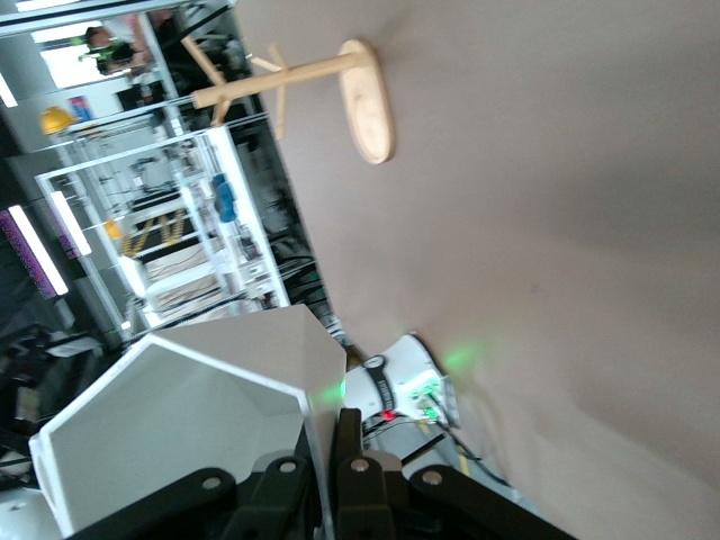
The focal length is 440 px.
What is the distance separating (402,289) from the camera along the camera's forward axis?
1.016 meters

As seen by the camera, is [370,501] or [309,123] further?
[309,123]

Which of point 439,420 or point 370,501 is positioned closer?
point 370,501

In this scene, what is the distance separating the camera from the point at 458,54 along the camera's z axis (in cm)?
54.9

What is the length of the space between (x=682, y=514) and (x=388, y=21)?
0.762 meters

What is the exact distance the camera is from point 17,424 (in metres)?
0.254

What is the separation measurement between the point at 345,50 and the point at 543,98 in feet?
1.468

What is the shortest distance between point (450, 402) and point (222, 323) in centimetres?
93.7

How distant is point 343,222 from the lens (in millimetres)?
1196

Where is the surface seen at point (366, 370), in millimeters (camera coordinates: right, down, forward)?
(8, 236, 1038)

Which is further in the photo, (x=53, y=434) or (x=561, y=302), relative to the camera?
(x=561, y=302)

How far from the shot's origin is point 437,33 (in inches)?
22.36

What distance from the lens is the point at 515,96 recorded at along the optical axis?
49.3 cm

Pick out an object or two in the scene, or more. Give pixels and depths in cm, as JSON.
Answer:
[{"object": "cup", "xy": [186, 421], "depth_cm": 18.8}, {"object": "rack", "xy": [294, 75], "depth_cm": 73.1}]

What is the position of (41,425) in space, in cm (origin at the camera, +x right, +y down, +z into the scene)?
(-18.9, 9.0, 25.3)

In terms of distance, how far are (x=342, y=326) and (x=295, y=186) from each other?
56.4 centimetres

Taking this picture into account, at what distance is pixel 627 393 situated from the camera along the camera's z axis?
0.515m

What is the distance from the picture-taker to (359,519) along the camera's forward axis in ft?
0.291
